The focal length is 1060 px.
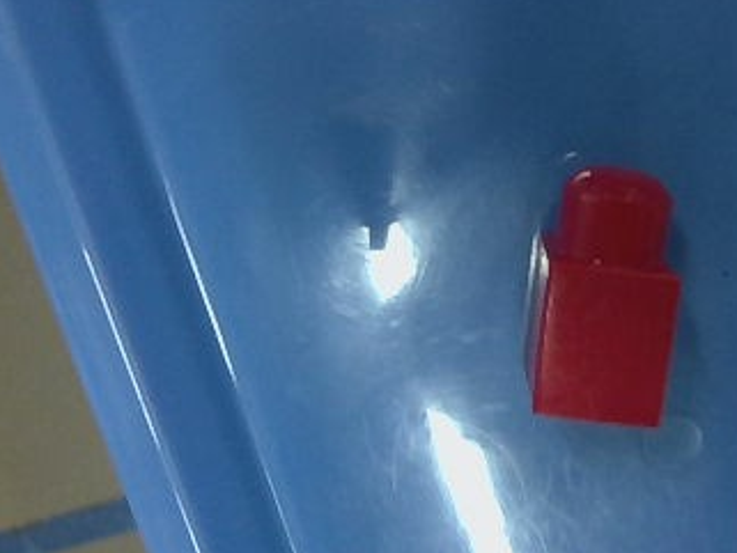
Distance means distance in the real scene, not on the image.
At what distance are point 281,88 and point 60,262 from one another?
6.6cm

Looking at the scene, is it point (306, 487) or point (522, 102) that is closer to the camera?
point (522, 102)

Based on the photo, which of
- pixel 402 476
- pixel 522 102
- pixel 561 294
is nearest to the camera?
pixel 561 294

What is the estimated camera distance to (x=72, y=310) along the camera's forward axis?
0.818 feet

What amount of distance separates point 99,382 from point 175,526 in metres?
0.039

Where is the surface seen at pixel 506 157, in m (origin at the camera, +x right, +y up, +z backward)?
(0.034, 0.030, -0.264)

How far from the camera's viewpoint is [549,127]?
0.261m

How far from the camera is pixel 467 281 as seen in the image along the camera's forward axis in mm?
273

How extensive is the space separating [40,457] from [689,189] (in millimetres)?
183

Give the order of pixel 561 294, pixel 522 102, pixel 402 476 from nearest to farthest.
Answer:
1. pixel 561 294
2. pixel 522 102
3. pixel 402 476

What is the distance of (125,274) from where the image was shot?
255mm

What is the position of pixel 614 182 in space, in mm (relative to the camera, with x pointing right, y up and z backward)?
(57, 22, -245)

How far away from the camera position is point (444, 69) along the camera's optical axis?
0.260 meters

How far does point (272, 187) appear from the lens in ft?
0.886

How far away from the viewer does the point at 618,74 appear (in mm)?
256

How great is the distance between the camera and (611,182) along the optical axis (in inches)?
9.64

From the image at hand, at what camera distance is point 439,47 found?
25.9 centimetres

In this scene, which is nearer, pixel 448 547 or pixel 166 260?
pixel 166 260

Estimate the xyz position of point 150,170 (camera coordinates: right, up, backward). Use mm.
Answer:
(-53, 26, -269)

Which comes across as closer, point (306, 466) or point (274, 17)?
point (274, 17)

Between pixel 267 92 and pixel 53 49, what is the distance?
0.049 m

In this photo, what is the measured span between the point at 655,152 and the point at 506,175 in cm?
3.8

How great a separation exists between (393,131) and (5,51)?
3.51 inches
